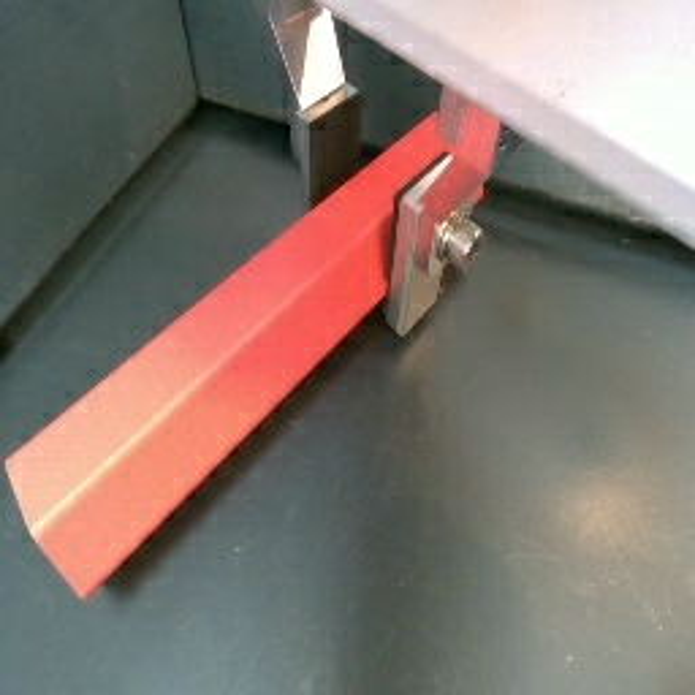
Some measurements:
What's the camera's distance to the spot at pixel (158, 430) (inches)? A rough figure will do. 4 inches
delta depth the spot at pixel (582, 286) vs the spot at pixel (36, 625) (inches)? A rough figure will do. 2 inches
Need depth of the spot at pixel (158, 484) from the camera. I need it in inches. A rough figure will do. 4 inches
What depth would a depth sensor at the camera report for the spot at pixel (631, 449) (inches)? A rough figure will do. 5 inches
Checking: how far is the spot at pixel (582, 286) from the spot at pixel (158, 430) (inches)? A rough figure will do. 6 inches
